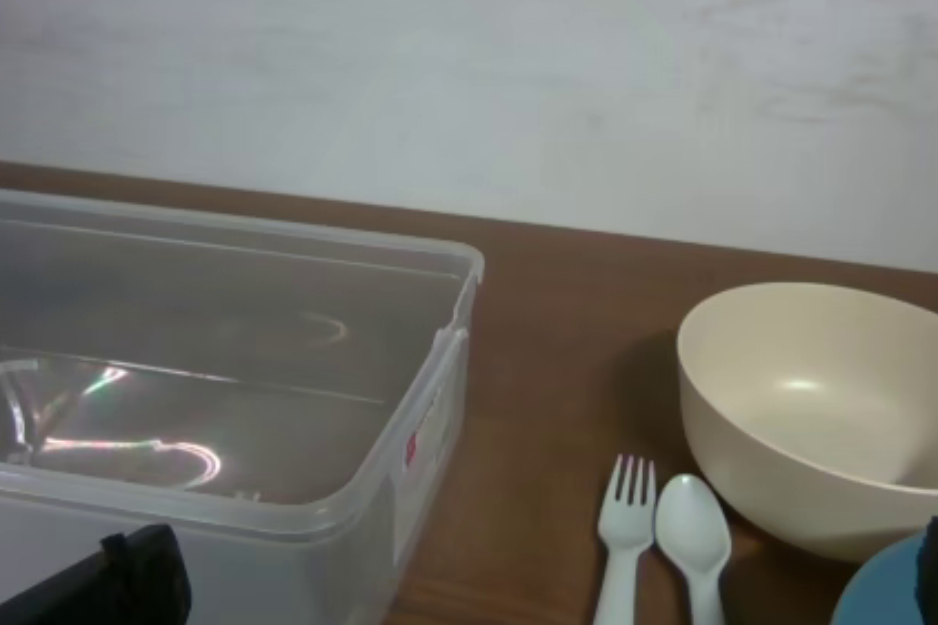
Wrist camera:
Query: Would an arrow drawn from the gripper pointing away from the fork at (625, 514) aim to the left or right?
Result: left
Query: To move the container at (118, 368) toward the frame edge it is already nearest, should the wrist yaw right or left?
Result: right
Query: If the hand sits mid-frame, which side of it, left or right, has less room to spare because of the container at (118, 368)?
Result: left
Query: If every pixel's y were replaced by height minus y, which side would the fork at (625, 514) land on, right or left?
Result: right
